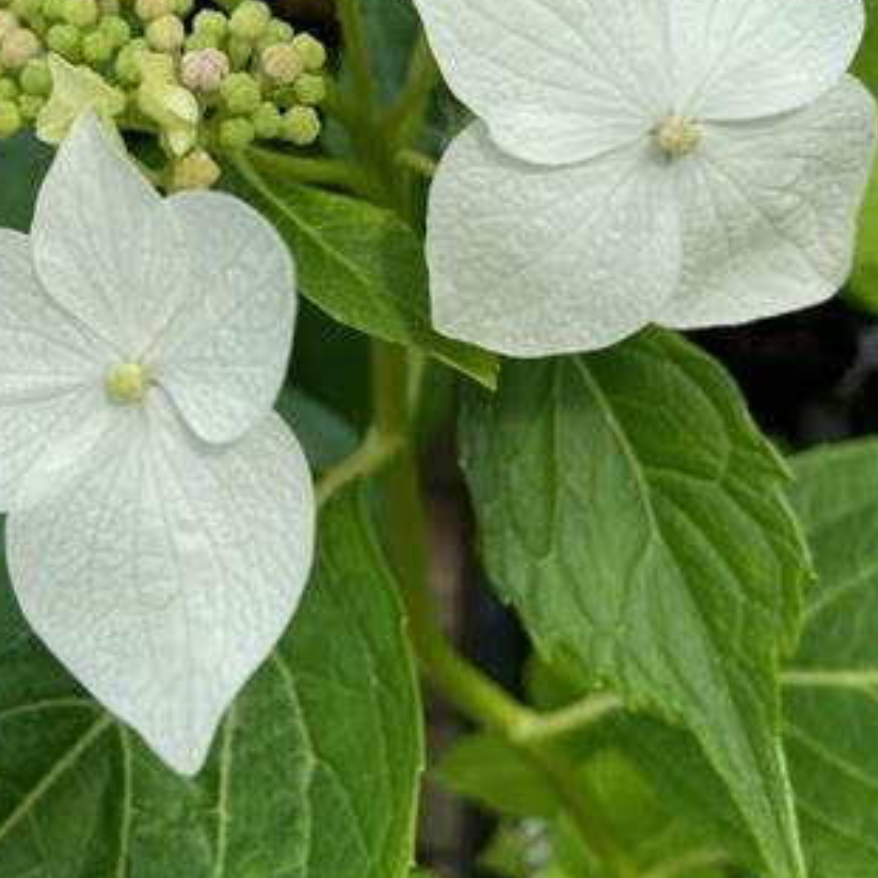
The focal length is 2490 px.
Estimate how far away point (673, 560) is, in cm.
18.4
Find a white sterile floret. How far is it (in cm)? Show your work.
Location: (117, 427)
Endpoints: (43, 184), (207, 749)
Size in pixels = sqrt((207 - 43)^2 + (749 - 184)^2) = 588 px
True size: about 3.9 cm
Depth = focal length * true size / size in pixels = 2490 * 3.9 / 588 = 16.5 cm
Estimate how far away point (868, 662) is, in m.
0.23
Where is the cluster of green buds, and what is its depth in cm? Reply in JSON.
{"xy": [97, 43], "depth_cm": 18.0}
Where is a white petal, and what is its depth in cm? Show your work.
Location: (165, 568)
Endpoints: (131, 724), (193, 436)
Size in pixels = sqrt((193 - 131)^2 + (724 - 436)^2) = 295 px
True size: about 2.0 cm
Depth = focal length * true size / size in pixels = 2490 * 2.0 / 295 = 16.9 cm
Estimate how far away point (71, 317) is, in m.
0.17
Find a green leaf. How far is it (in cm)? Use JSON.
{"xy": [653, 551], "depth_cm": 18.5}
